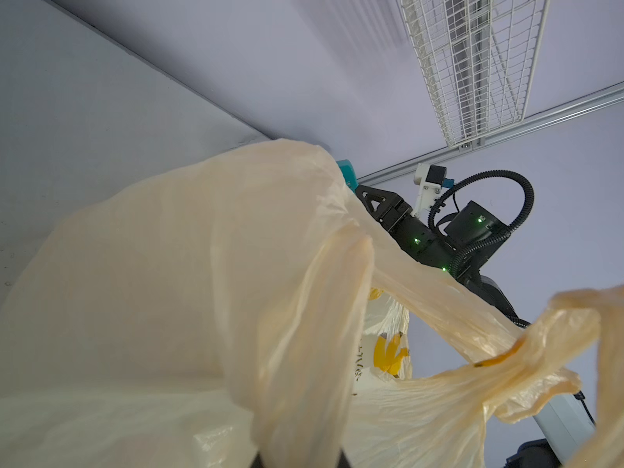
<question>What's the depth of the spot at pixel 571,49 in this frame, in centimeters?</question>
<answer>47.1 cm</answer>
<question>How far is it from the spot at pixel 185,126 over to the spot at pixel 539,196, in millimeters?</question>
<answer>809 mm</answer>
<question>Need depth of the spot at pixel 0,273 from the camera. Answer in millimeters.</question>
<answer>200 mm</answer>
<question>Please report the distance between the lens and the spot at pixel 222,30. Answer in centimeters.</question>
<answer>34.3 cm</answer>
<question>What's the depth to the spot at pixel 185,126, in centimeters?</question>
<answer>38.1 cm</answer>
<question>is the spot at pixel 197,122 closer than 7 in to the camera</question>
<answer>no</answer>
